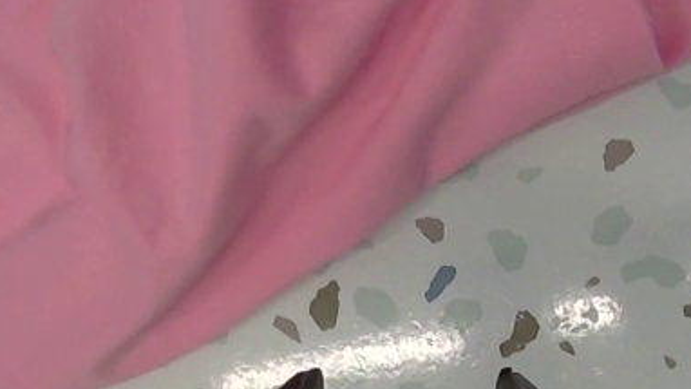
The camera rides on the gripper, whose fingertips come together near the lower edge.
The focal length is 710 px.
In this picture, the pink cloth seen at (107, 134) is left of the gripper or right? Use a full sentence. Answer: To grasp the pink cloth, the jaws have to slide left.
